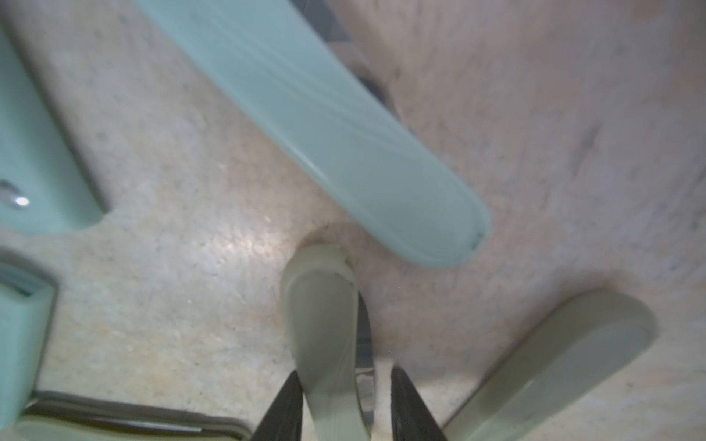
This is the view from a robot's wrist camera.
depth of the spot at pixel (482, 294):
7.5 centimetres
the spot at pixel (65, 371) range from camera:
10.1 centimetres
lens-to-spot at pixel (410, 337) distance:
8.4 centimetres
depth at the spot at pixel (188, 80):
5.3 centimetres
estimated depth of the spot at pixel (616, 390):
9.1 centimetres
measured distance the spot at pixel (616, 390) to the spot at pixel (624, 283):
5.0 centimetres
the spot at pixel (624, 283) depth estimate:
7.1 centimetres
